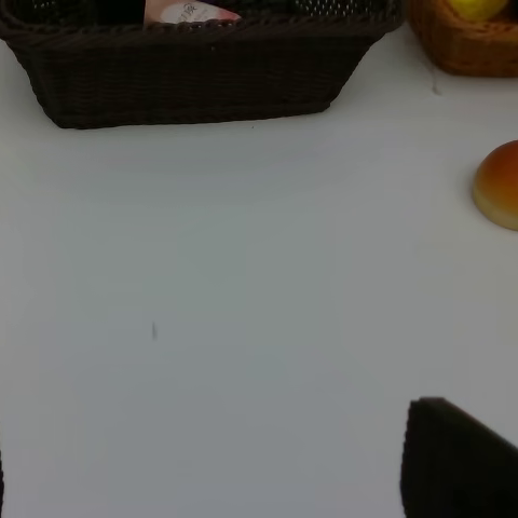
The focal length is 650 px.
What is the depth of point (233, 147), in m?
0.537
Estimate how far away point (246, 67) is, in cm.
50.0
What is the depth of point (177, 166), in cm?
51.9
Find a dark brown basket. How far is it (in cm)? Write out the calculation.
Position in the image: (188, 76)
Endpoints: (21, 64), (357, 64)
Apparent size = 357 - 21 = 336 px
Actual size ~ 25.7 cm
Depth = focal length * actual size / apparent size = 650 * 25.7 / 336 = 49.7 cm
